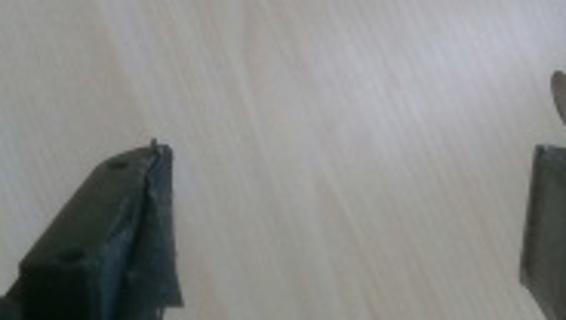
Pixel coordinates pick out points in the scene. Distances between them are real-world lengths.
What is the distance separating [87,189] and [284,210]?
162 mm

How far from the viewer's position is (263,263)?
0.233m

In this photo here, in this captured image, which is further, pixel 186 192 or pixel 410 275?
pixel 410 275

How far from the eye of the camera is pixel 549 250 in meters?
0.102

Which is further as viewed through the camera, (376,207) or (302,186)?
(376,207)

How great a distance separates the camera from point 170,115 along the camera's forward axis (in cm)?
22.4

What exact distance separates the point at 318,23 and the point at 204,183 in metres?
0.104

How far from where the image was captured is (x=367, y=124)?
297 mm

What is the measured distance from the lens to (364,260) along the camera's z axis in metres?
0.270

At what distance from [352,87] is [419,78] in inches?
2.28

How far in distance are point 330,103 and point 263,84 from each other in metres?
0.038

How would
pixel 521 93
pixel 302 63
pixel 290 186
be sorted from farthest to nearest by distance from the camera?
1. pixel 521 93
2. pixel 302 63
3. pixel 290 186

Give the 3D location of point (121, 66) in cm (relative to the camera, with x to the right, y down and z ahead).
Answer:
(-5.2, -3.0, 21.5)

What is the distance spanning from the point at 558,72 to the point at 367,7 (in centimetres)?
21.0

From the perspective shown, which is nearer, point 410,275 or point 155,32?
point 155,32

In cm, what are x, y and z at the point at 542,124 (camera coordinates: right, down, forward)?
(16.7, -2.3, 42.6)

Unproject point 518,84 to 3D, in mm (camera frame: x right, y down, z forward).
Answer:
(148, -47, 417)

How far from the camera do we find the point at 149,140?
0.214 meters

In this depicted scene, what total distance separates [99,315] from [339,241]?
19.7cm

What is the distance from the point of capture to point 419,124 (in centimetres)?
32.7

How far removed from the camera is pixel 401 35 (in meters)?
0.338

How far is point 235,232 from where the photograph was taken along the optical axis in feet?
0.749

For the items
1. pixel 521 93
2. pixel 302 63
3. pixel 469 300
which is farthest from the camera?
pixel 521 93
